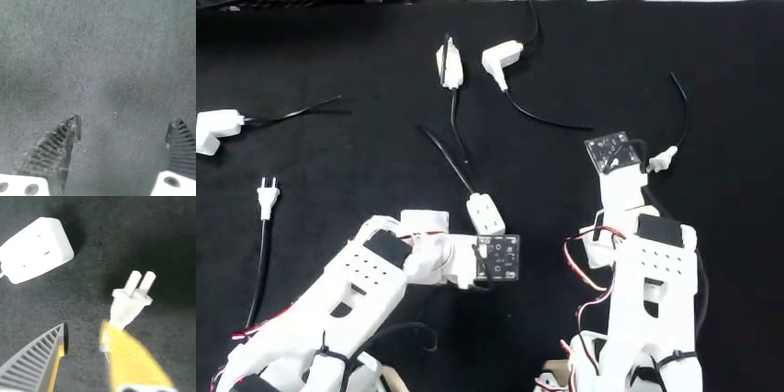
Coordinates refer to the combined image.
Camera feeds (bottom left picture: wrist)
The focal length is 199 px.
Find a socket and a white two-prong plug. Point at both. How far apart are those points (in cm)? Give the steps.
Socket: at (35, 249), depth: about 13.9 cm
White two-prong plug: at (132, 302), depth: about 12.9 cm
Difference in the image plane: about 7.4 cm
Depth difference = 13.9 - 12.9 = 1.0 cm
Total distance = sqrt(difference in the image plane^2 + depth difference^2) = sqrt(7.4^2 + 1.0^2) = 7.5 cm
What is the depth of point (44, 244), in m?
0.136
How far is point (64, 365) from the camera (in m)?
0.174
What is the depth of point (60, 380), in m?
0.179
